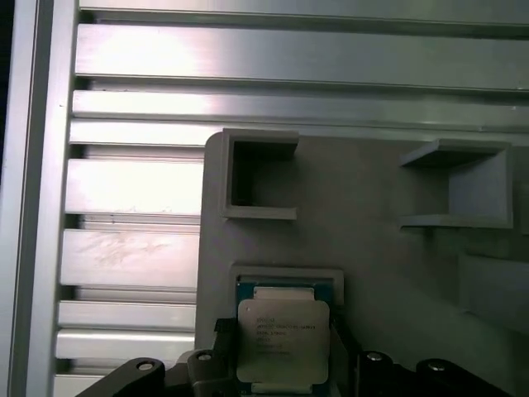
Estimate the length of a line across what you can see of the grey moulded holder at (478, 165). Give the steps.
Actual size ~ 3.8 cm
Edge pixels: (455, 226), (456, 139)
Apparent size = sqrt((456 - 455)**2 + (226 - 139)**2) = 87 px
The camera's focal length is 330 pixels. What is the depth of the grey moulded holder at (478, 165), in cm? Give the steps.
Distance = focal length * actual size / apparent size = 330 * 3.8 / 87 = 14.4 cm
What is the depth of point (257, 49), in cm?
19.0
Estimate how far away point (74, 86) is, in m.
0.19
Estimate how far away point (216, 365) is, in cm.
10.6
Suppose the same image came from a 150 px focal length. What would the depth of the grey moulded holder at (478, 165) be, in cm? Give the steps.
Distance = focal length * actual size / apparent size = 150 * 3.8 / 87 = 6.6 cm
